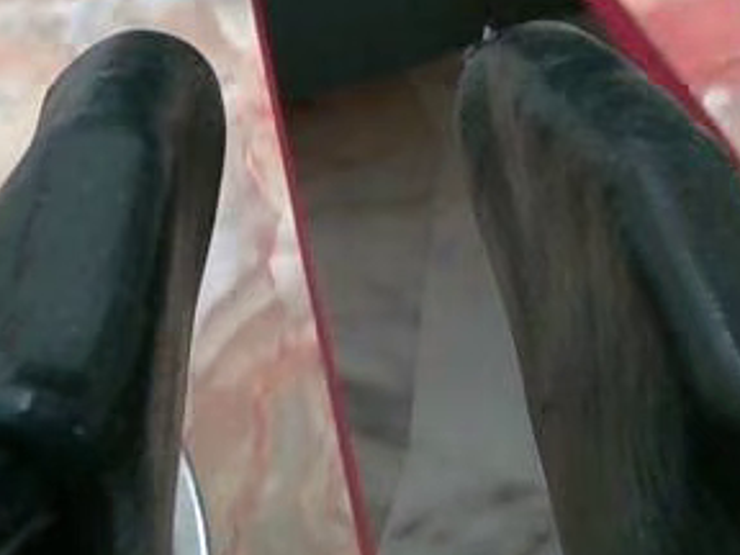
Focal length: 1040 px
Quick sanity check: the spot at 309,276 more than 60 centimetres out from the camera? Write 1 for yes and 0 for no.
0

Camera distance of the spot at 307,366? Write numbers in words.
twenty-two centimetres

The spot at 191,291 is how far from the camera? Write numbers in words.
eight centimetres

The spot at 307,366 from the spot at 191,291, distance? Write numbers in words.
fourteen centimetres

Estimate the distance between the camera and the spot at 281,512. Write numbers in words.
twenty centimetres

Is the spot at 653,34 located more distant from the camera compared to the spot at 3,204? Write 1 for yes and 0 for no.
1

